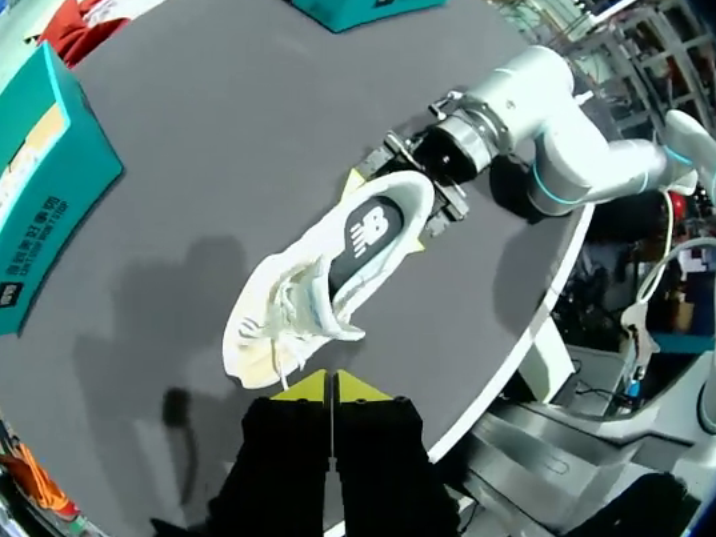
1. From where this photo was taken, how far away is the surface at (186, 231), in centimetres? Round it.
around 30 cm
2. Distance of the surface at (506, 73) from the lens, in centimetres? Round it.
around 26 cm
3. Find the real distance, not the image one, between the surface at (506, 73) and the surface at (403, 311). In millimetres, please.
around 350 mm
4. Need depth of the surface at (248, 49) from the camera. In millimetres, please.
around 323 mm
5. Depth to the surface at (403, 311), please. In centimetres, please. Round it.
around 37 cm
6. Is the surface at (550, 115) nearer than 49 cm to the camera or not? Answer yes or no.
yes
